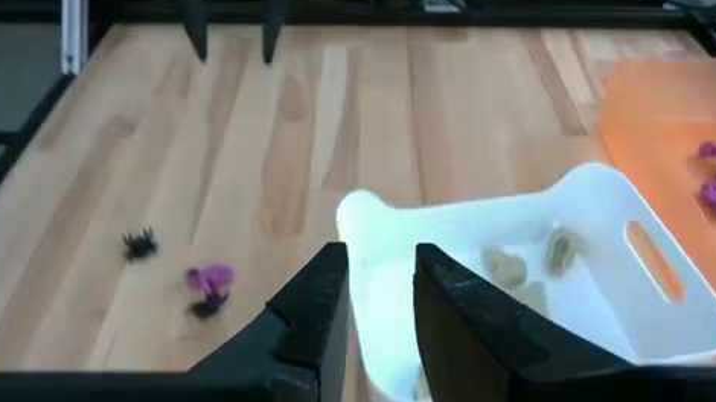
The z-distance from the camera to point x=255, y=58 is 56.5 centimeters.
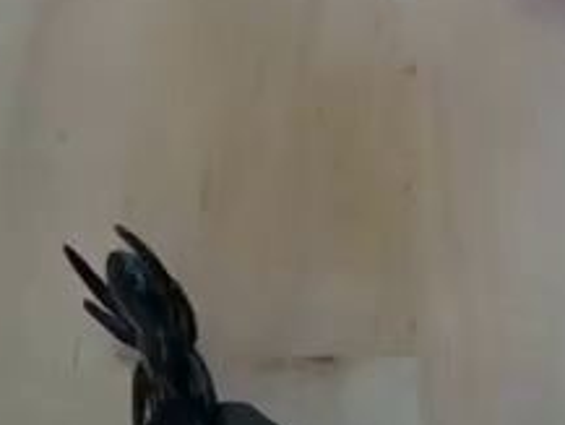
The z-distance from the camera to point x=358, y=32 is 15.2 centimeters.
